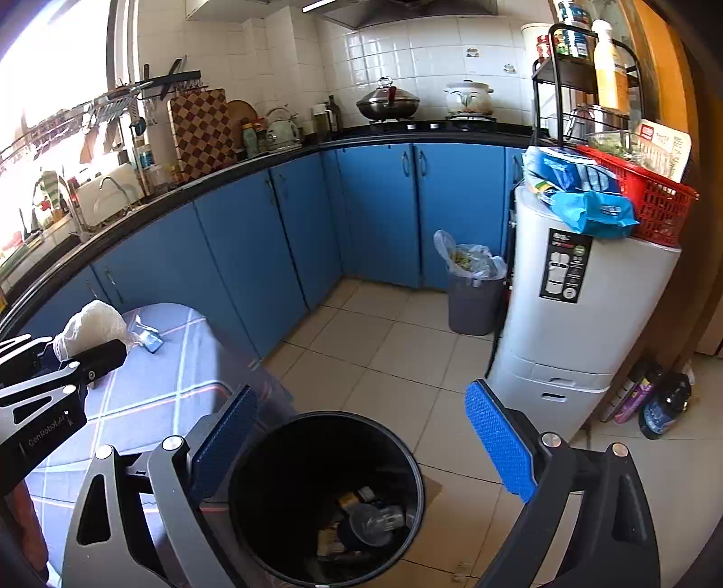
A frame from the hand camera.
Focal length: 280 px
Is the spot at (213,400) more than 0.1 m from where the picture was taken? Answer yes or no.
yes
